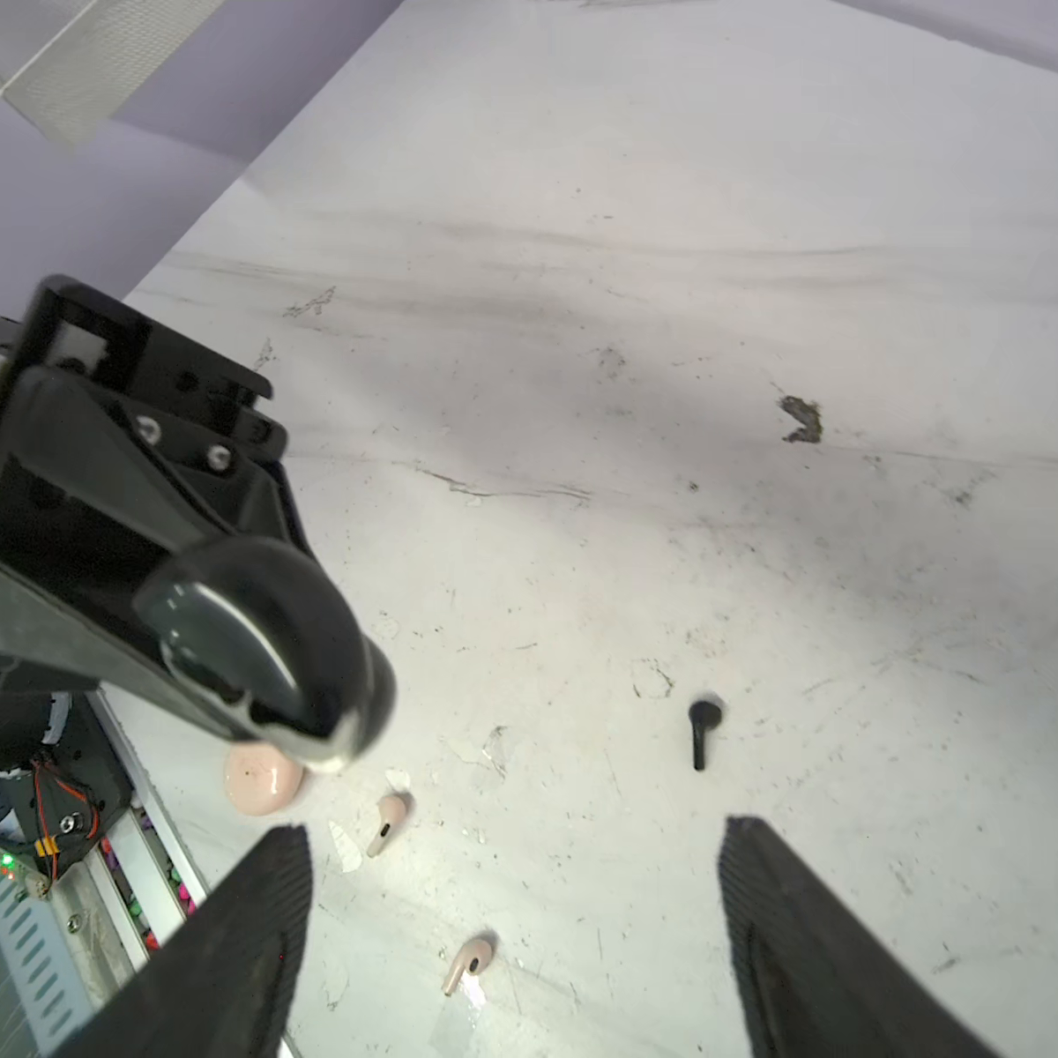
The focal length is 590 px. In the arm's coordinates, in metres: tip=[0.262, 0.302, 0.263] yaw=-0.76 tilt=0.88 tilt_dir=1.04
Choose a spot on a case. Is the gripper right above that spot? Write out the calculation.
Case: at (260, 631)
Where the gripper would land: (630, 800)
Error right in the image ≈ -0.038 m
Error up in the image ≈ 0.031 m
Image right, in the arm's axes = (cos(yaw), sin(yaw)) = (cos(-0.76), sin(-0.76)) = (0.725, -0.689)
Image up, in the arm's axes = (-sin(yaw), cos(yaw)) = (0.689, 0.725)
Move = error right × image right + error up × image up = -0.038 × (0.725, -0.689) + 0.031 × (0.689, 0.725) = (-0.006, 0.049) m
New position = tip + move = (0.262, 0.302) + (-0.006, 0.049) = (0.256, 0.351) m
Length of the move = √((-0.006)² + 0.049²) = 0.049 m
Lined up (within 0.02 m)? 0.049 ≥ 0.02, so no
